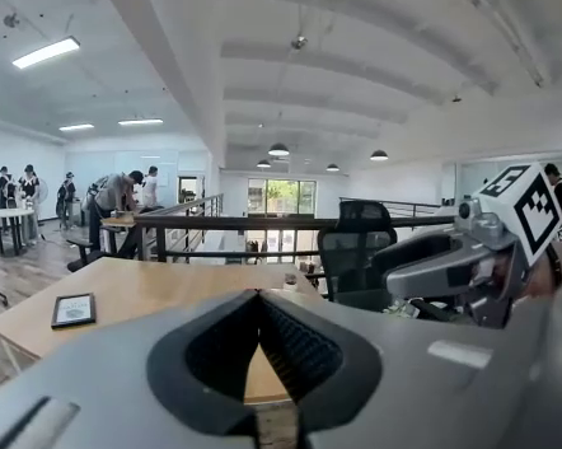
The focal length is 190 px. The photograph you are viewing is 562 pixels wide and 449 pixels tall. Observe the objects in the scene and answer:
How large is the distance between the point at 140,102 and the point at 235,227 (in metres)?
5.62

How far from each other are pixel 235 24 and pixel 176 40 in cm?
202.9

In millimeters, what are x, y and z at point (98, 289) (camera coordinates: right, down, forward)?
(-767, 309, 605)

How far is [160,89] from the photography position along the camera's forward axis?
137.31 inches

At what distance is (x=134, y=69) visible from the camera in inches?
97.80

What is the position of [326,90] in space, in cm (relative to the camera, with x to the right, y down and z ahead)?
(118.3, -322.8, 400.2)

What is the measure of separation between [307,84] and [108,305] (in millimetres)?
4943

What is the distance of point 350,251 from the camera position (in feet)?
3.44

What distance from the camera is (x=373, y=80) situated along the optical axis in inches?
126.61

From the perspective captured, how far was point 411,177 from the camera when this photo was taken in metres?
5.49

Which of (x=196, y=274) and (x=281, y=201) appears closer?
(x=196, y=274)

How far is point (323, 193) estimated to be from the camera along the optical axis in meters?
7.09

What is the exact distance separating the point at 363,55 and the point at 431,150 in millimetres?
3720

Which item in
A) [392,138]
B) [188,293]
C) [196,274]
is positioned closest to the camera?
[188,293]

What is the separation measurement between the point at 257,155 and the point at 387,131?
15.527 ft

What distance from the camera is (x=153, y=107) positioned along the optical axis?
162.45 inches

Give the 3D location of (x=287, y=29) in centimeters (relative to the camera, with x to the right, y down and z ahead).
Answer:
(19.7, -301.5, 211.7)

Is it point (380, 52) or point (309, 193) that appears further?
point (309, 193)

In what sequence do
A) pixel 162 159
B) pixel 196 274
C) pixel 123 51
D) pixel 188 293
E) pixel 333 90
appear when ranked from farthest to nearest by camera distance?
pixel 162 159, pixel 333 90, pixel 123 51, pixel 196 274, pixel 188 293

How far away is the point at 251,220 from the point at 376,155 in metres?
5.29

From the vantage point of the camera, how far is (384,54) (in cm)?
252.2

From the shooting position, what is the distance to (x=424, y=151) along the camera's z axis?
16.231 feet

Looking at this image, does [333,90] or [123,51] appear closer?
[123,51]
